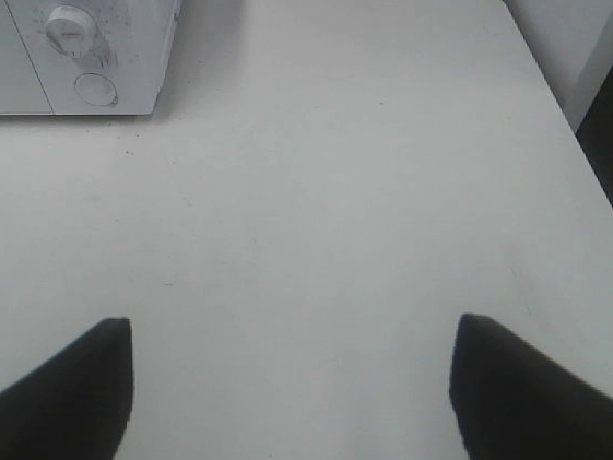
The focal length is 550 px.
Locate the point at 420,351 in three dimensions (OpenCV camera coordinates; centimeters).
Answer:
(7.8, 8.3, 38.1)

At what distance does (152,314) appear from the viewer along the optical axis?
39.7cm

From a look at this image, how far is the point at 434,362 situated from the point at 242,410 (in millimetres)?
132

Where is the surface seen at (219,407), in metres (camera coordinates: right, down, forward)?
(-0.056, 0.114, 0.355)

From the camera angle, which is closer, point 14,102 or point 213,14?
point 14,102

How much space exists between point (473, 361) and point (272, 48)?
1.813 ft

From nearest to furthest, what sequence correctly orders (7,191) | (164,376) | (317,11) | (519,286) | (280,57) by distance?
(164,376) → (519,286) → (7,191) → (280,57) → (317,11)

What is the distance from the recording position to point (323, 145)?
0.509m

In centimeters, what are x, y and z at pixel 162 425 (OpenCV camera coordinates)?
(-9.1, 12.3, 34.8)

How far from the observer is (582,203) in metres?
0.471

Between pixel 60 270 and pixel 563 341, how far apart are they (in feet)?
1.218

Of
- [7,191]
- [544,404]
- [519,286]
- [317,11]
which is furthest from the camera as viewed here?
[317,11]

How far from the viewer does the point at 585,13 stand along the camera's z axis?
536mm

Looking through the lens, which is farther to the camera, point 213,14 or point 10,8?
point 213,14

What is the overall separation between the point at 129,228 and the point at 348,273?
18.2 cm

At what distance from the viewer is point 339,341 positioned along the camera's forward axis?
38.5cm

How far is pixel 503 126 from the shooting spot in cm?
53.2

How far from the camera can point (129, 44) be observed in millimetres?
451

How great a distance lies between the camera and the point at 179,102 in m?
0.548

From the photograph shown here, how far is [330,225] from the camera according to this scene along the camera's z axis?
0.450 metres

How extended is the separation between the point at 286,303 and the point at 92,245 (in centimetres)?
16.5

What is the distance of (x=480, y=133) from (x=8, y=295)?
429mm

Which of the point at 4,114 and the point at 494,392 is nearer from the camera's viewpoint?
the point at 494,392
